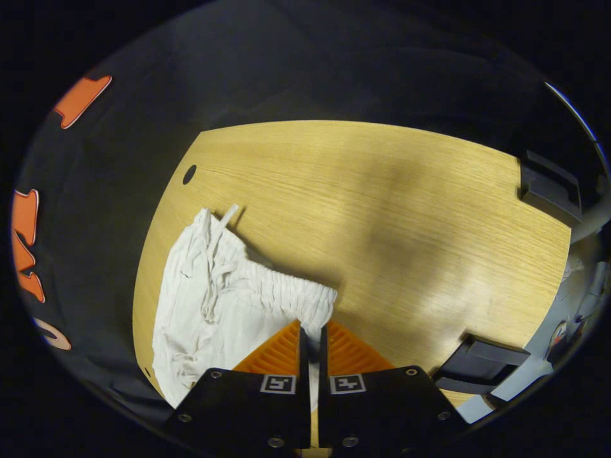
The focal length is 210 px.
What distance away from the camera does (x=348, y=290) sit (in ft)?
0.512

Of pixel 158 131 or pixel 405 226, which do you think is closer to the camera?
pixel 405 226

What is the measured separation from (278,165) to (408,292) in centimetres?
19.7

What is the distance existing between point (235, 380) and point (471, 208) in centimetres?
19.1

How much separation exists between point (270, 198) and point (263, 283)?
0.104 m

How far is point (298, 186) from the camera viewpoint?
0.677 ft

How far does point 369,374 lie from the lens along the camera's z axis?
62mm

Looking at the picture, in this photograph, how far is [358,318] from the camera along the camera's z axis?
0.146 metres

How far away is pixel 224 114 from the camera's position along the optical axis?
434 mm

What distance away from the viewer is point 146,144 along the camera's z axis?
1.086 feet

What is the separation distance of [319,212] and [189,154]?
0.383 m

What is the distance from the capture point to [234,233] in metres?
0.235

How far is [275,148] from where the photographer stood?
241mm

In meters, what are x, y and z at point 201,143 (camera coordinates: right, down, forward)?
(-0.219, -0.214, 0.375)

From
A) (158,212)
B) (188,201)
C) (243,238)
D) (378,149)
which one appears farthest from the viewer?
(158,212)

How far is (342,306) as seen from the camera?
155mm

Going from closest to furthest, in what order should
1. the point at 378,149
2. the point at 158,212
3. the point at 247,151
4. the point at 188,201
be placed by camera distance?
the point at 378,149
the point at 247,151
the point at 188,201
the point at 158,212

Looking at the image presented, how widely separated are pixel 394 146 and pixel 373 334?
184mm

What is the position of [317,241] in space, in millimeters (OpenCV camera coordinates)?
(11, 12, 181)

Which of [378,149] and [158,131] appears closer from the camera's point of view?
[378,149]

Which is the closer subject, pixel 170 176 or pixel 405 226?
pixel 405 226

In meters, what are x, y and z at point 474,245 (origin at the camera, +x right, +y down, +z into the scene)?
(0.125, 0.010, 0.117)

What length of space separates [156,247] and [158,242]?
1.6cm
